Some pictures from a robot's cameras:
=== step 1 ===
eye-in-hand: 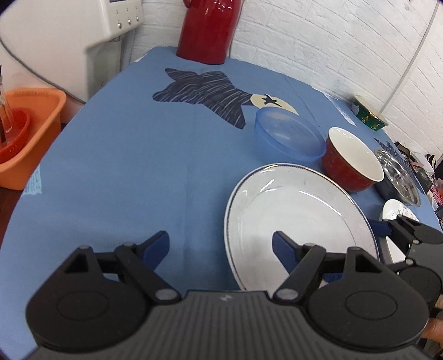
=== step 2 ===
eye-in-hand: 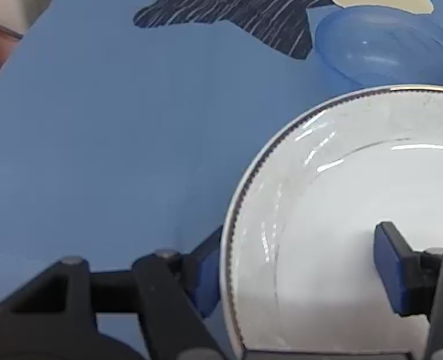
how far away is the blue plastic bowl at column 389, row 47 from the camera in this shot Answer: about 286 mm
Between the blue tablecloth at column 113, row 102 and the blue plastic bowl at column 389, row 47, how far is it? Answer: about 199 mm
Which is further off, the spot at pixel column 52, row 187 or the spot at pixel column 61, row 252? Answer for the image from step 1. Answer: the spot at pixel column 52, row 187
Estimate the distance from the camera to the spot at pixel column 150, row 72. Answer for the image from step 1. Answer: about 346 mm
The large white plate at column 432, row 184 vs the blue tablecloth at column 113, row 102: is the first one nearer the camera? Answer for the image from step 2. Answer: yes
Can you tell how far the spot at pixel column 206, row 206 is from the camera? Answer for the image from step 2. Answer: about 233 mm
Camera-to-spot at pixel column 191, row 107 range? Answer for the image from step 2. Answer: about 278 mm
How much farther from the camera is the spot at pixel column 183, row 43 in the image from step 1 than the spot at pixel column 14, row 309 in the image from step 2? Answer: 340 mm
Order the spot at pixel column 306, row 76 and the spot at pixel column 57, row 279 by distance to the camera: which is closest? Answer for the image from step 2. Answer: the spot at pixel column 57, row 279
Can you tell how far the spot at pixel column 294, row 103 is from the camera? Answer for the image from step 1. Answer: about 435 mm
